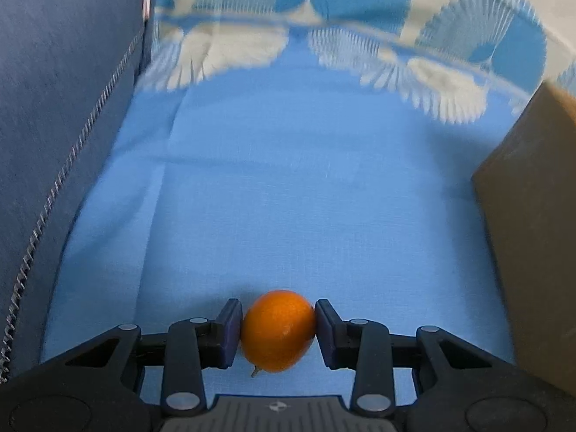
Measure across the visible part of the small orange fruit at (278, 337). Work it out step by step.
Physical size ~ 3.7 cm
Edge pixels: (271, 291), (284, 370)
Apparent size = sqrt((284 - 271)**2 + (370 - 291)**2) = 80 px
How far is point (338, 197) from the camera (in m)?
0.249
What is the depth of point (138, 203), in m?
0.222
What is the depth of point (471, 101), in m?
0.359
